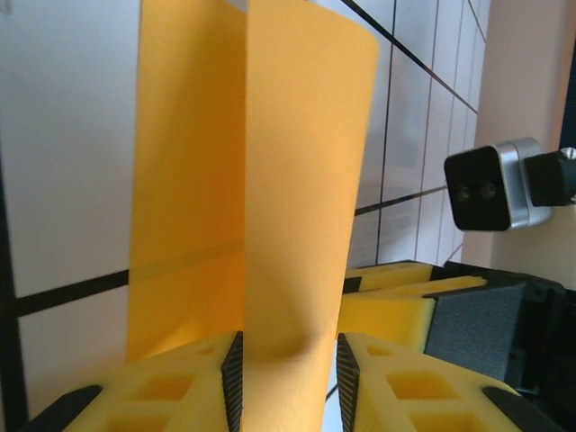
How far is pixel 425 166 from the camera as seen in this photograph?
1.023 ft

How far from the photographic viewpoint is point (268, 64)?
7.7 centimetres

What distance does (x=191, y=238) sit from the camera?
0.102 metres

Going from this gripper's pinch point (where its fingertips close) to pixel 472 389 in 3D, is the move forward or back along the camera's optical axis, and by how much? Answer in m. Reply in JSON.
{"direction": "back", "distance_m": 0.031}

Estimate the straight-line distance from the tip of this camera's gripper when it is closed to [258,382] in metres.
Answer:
0.014

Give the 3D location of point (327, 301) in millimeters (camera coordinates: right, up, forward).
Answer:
(11, -23, 99)

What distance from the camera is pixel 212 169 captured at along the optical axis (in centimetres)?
10.6

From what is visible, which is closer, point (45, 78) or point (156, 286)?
point (45, 78)

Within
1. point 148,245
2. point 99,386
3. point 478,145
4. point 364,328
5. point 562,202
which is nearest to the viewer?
point 99,386

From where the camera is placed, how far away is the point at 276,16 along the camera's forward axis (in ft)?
0.248

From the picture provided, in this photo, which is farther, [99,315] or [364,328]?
[364,328]

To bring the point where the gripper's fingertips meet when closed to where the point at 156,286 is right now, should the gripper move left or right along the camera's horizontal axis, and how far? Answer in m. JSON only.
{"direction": "left", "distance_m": 0.036}

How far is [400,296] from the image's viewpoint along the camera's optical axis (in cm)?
12.9

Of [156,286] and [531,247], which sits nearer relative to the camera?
[156,286]

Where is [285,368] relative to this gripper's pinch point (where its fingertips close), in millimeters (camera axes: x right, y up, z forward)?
(-2, -7, 2)

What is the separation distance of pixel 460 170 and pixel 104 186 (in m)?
0.168

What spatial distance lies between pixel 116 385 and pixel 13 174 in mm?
43

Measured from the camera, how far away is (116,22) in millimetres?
77

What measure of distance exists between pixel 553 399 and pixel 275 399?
0.108 metres

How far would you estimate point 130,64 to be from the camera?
0.081m

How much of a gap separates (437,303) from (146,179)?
0.100m

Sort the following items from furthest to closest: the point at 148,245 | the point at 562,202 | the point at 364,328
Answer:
the point at 562,202 → the point at 364,328 → the point at 148,245

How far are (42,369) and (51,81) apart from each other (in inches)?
2.30

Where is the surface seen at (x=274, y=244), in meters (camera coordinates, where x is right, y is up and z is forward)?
(-0.003, -0.006, 0.087)

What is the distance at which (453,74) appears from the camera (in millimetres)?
364

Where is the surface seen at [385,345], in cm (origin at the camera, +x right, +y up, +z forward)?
(2.3, -2.9, 8.1)

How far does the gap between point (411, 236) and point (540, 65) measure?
441 mm
